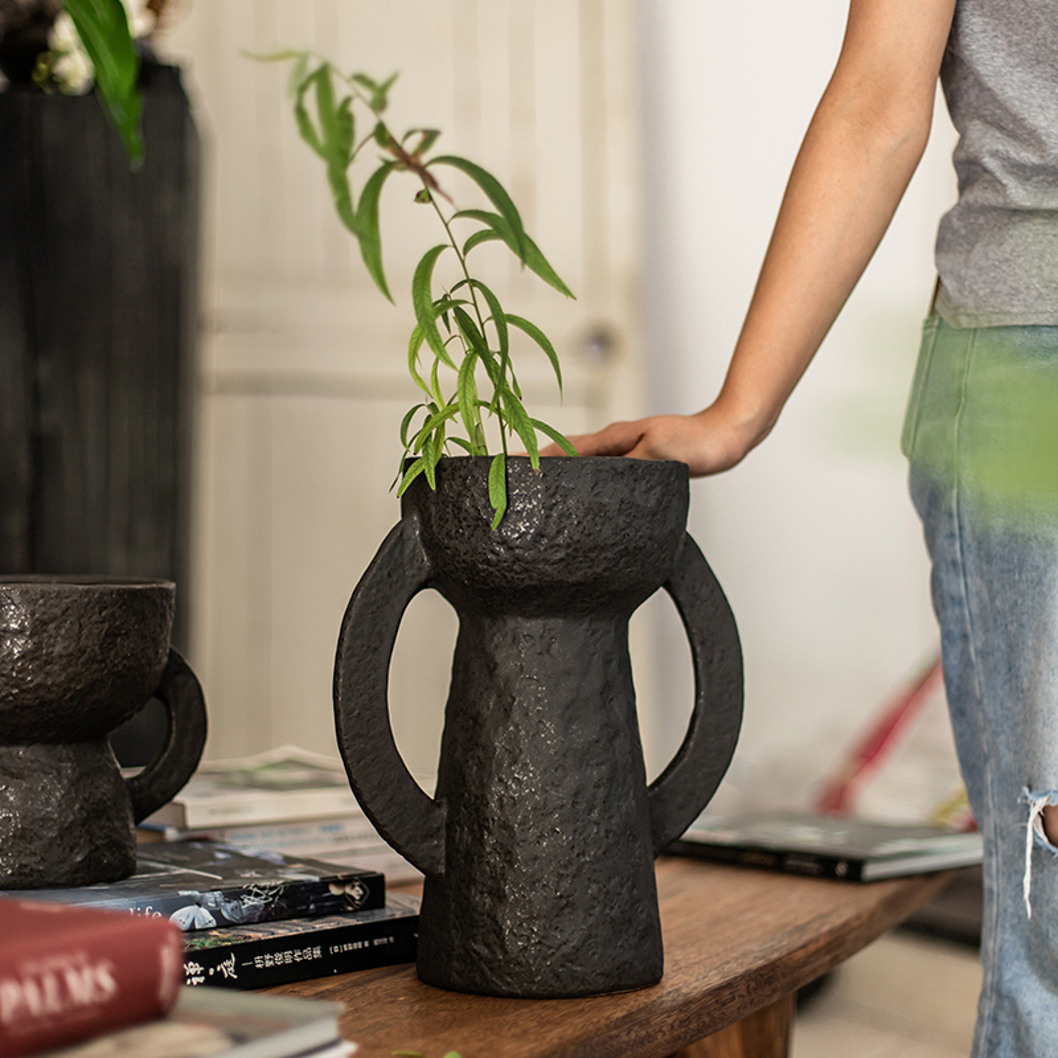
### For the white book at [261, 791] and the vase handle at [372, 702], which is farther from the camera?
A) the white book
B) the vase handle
A

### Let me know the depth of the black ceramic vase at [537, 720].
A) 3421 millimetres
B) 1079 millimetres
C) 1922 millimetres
B

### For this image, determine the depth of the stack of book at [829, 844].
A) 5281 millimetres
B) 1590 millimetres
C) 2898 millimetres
B

